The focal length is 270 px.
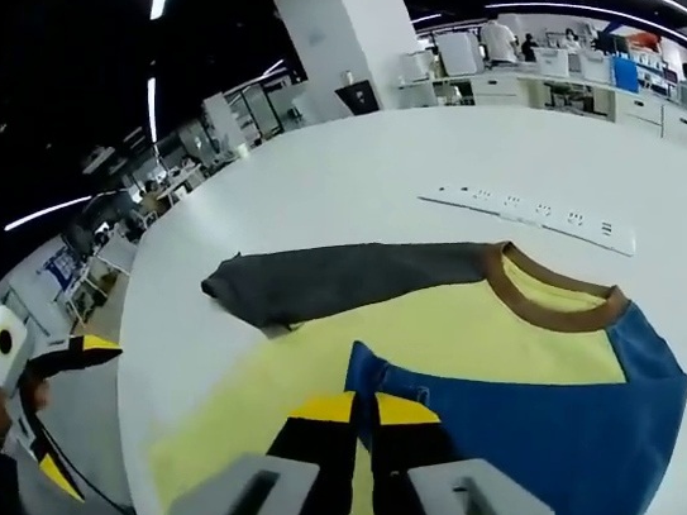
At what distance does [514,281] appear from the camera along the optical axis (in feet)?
0.639

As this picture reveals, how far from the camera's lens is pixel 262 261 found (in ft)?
1.241

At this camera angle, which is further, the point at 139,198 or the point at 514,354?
the point at 139,198

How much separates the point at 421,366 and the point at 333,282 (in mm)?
138

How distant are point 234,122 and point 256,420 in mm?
6458

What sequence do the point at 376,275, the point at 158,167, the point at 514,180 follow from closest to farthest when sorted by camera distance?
the point at 376,275, the point at 514,180, the point at 158,167

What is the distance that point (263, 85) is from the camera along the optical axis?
5169 millimetres

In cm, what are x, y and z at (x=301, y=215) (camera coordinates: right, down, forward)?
(-7.3, -7.3, 45.9)

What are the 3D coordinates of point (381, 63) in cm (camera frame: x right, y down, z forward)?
(34.3, -194.9, 213.9)

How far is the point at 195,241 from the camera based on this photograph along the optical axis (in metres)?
0.618

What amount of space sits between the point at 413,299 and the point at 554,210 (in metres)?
0.211

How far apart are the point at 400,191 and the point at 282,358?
11.55 inches

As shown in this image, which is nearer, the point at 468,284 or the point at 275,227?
the point at 468,284

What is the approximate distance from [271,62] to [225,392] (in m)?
6.457

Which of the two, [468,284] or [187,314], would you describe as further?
[187,314]

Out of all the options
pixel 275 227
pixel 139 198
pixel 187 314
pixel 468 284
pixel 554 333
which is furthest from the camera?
pixel 139 198

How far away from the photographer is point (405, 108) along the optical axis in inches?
94.23

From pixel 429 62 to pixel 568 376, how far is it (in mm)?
2558

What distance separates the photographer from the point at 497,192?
305 mm

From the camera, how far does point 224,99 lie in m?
4.905

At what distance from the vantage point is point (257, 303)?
1.007 feet

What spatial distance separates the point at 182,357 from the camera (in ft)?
0.946

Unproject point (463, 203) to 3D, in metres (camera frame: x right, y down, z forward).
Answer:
(0.154, -0.072, 0.315)
